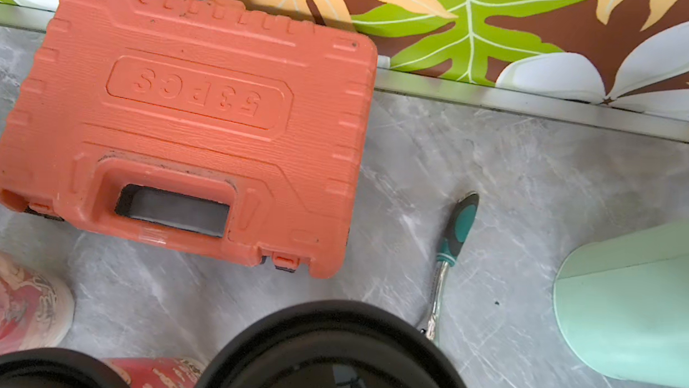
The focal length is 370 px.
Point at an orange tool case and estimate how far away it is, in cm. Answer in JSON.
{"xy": [209, 100], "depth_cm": 28.6}
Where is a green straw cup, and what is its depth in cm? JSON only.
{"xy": [668, 302], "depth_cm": 21.5}
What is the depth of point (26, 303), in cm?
24.1
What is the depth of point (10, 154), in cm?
26.9
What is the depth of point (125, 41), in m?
0.295
